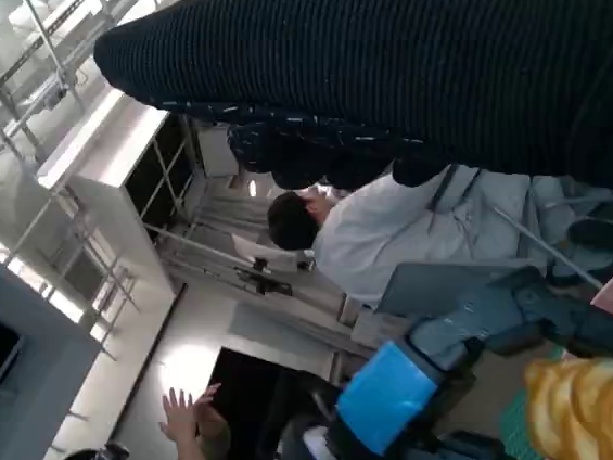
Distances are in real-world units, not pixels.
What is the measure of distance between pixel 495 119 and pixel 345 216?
1117 mm

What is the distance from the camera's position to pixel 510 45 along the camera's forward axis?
9.2cm

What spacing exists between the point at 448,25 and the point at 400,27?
0.40 inches

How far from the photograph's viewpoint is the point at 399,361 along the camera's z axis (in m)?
0.206

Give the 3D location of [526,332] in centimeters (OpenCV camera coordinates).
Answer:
(9.3, 4.3, 18.6)

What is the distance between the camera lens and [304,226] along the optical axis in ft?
4.392

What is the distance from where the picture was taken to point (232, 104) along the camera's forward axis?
0.368 ft

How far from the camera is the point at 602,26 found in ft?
0.274

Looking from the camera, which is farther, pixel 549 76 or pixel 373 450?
pixel 373 450

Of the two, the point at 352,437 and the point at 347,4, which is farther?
the point at 352,437

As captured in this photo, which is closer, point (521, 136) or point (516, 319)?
point (521, 136)

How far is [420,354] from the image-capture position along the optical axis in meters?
0.201

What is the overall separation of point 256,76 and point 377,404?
162 mm

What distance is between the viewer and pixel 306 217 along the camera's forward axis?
1.337m

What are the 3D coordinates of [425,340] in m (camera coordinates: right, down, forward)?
(0.055, 0.051, 0.202)

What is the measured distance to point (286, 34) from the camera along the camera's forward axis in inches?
4.11

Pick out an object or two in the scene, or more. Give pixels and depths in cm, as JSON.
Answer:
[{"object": "black ribbed knitted glove", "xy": [419, 63], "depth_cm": 9.8}]

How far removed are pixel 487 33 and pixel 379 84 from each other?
0.025 metres
